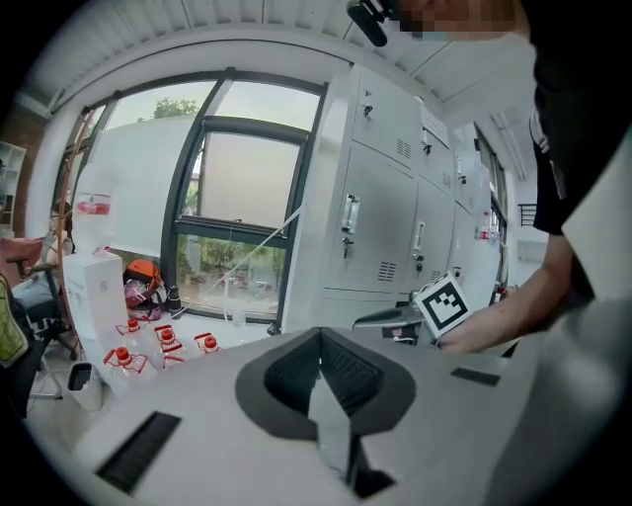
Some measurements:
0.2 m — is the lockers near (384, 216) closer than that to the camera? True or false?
False
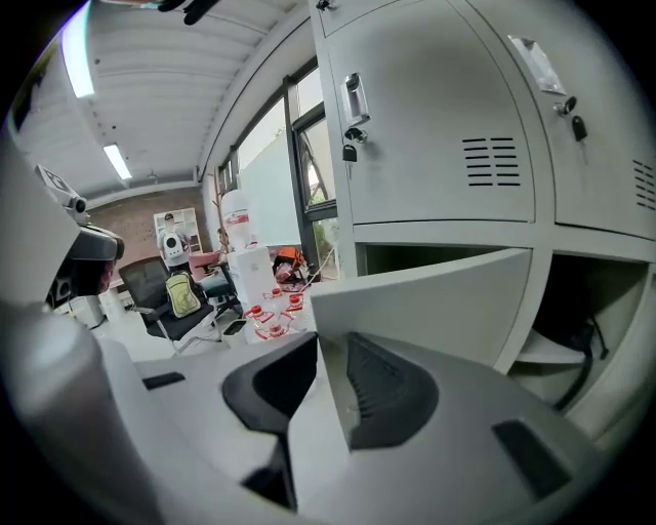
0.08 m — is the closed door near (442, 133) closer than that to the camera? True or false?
False
